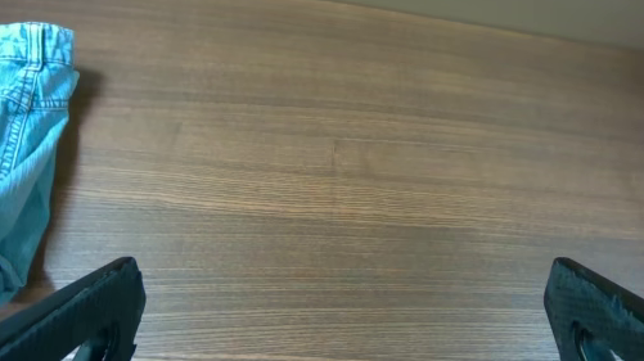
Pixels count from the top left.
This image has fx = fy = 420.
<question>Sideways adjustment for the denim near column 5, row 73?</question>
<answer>30.3cm left.</answer>
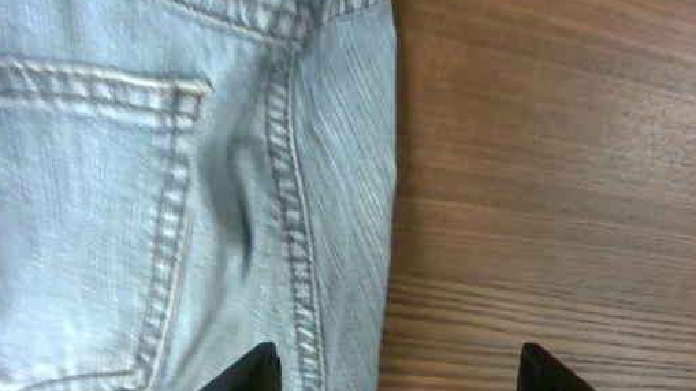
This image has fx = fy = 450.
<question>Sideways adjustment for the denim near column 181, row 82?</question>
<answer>8.1cm left.</answer>
